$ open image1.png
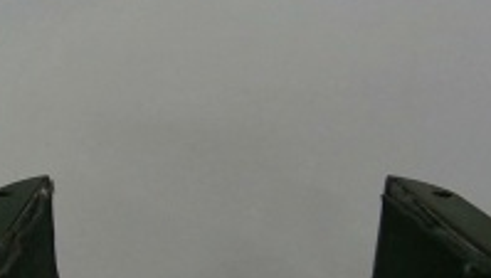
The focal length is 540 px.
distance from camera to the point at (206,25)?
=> Measured from the camera, the point at (206,25) is 0.206 m away.
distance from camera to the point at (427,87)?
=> Seen from the camera, the point at (427,87) lies at a depth of 0.188 m.
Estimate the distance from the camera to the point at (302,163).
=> The depth of the point at (302,163) is 0.167 m.
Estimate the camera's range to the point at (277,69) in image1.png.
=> The point at (277,69) in image1.png appears at a camera distance of 0.192 m.
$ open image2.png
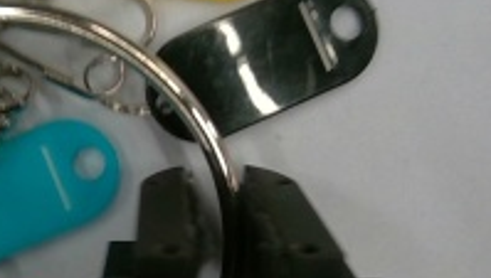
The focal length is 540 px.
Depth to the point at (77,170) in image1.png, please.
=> The point at (77,170) in image1.png sits 0.163 m from the camera.
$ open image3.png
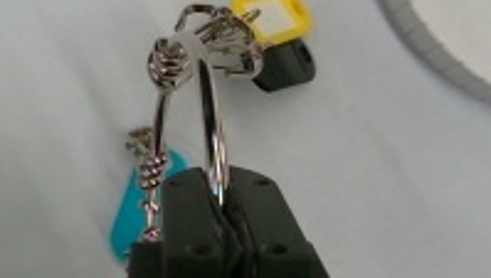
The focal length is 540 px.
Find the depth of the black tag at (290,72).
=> The distance from the camera to the black tag at (290,72) is 0.211 m.
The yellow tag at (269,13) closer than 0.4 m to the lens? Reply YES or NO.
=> YES
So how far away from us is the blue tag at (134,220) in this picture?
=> The distance from the camera to the blue tag at (134,220) is 0.205 m.
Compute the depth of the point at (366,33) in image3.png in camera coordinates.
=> Looking through the camera, the point at (366,33) in image3.png is about 0.228 m away.
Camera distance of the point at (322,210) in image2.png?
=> The camera is separated from the point at (322,210) in image2.png by 0.114 m.
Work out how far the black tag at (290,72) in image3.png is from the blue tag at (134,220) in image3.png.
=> The estimated distance from the blue tag at (134,220) in image3.png to the black tag at (290,72) in image3.png is 0.083 m.
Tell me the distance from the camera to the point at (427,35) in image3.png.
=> The distance from the camera to the point at (427,35) in image3.png is 0.220 m.
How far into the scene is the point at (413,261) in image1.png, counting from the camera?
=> The z-distance from the camera to the point at (413,261) in image1.png is 0.089 m.
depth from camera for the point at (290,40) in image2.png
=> Along the camera's viewing axis, the point at (290,40) in image2.png is 0.109 m out.
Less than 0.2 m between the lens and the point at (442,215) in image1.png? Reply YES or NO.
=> YES
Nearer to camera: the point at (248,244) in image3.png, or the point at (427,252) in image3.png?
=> Out of the point at (248,244) in image3.png and the point at (427,252) in image3.png, closest to the camera is the point at (248,244) in image3.png.
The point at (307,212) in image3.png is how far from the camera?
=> The camera is separated from the point at (307,212) in image3.png by 0.220 m.
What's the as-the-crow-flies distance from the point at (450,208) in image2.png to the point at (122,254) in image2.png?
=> The estimated distance from the point at (122,254) in image2.png to the point at (450,208) in image2.png is 0.071 m.
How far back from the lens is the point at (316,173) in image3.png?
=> Along the camera's viewing axis, the point at (316,173) in image3.png is 0.222 m out.
